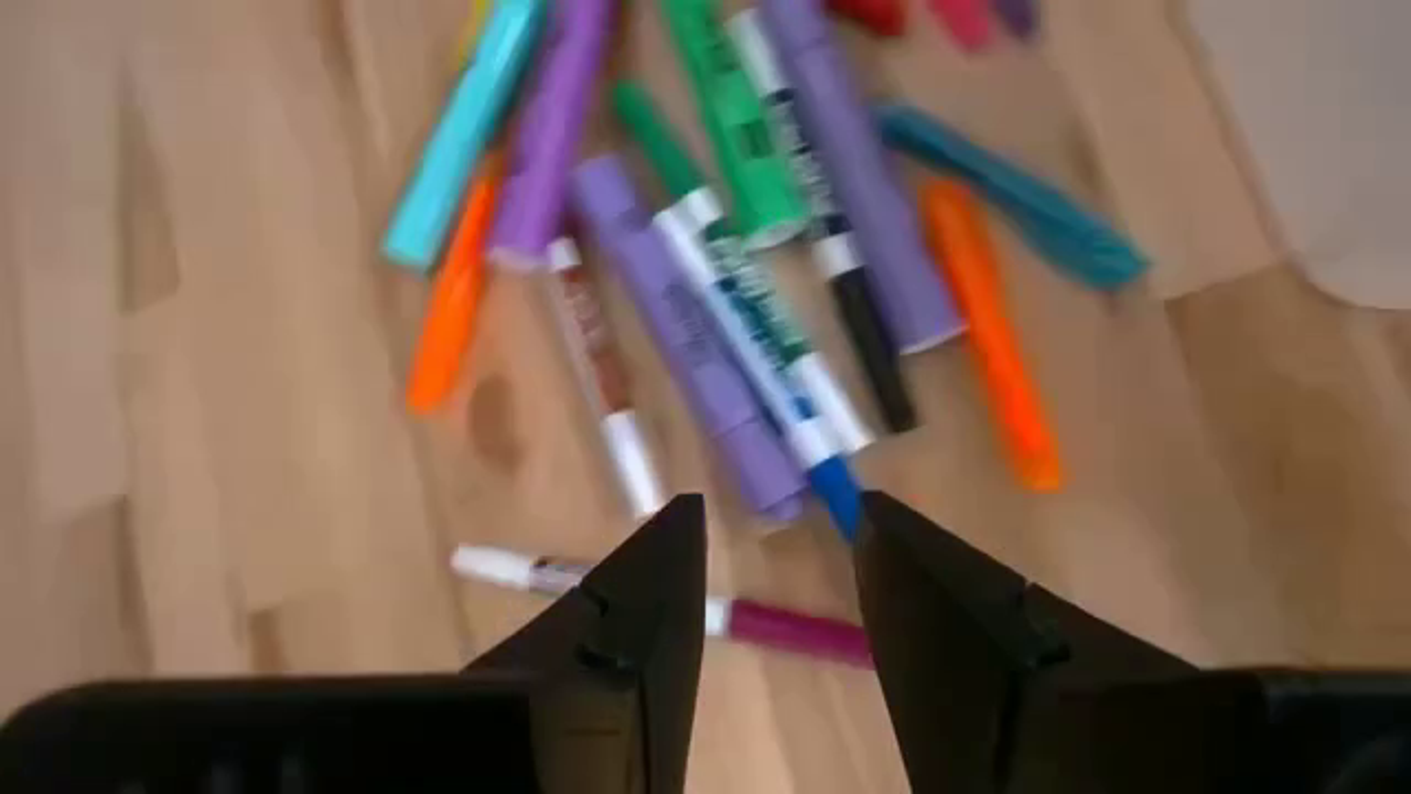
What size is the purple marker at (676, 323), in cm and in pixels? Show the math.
True span ≈ 12.2 cm
Opposite edges: (584, 163), (790, 518)
Span in pixels = √((790 - 584)² + (518 - 163)²) = 410 px
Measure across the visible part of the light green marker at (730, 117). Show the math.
True span ≈ 1.7 cm
Opposite edges: (706, 127), (761, 105)
Span in pixels = √((761 - 706)² + (127 - 105)²) = 59 px
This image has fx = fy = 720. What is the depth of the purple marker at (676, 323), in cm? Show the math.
Depth = focal length · true span / span in pixels = 720 · 12.2 / 410 = 21.4 cm
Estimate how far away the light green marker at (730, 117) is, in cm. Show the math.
Depth = focal length · true span / span in pixels = 720 · 1.7 / 59 = 20.7 cm
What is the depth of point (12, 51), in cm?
31.1
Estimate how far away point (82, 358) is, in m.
0.283
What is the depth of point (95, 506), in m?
0.273
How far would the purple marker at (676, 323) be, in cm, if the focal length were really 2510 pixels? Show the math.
Depth = focal length · true span / span in pixels = 2510 · 12.2 / 410 = 74.7 cm
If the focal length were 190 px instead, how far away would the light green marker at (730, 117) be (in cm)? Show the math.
Depth = focal length · true span / span in pixels = 190 · 1.7 / 59 = 5.5 cm
